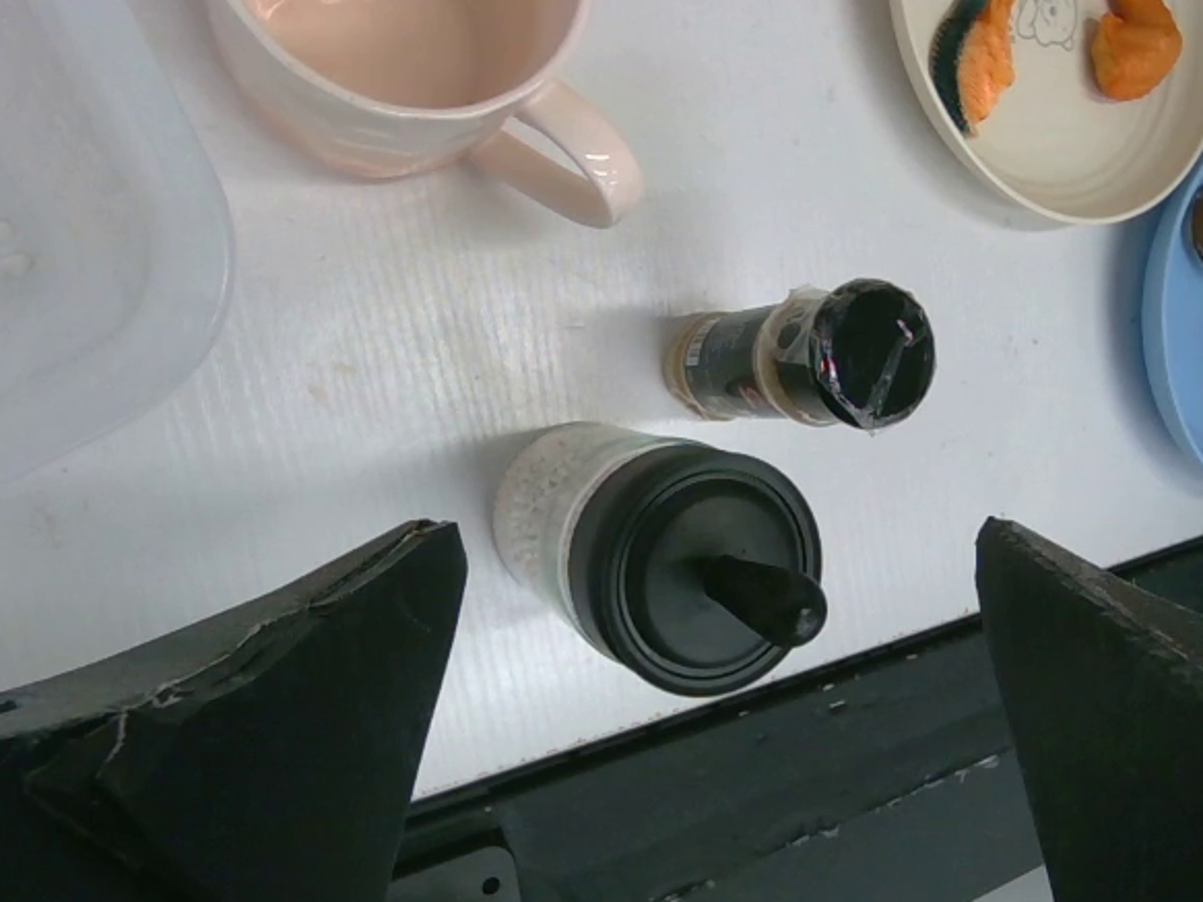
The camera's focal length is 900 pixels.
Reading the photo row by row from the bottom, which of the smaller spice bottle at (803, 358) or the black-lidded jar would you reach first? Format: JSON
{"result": "the black-lidded jar"}
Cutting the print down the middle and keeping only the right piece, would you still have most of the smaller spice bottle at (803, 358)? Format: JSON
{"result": "yes"}
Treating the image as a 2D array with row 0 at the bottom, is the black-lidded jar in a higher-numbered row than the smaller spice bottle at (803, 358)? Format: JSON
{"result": "no"}
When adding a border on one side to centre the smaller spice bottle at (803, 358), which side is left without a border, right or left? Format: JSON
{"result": "left"}
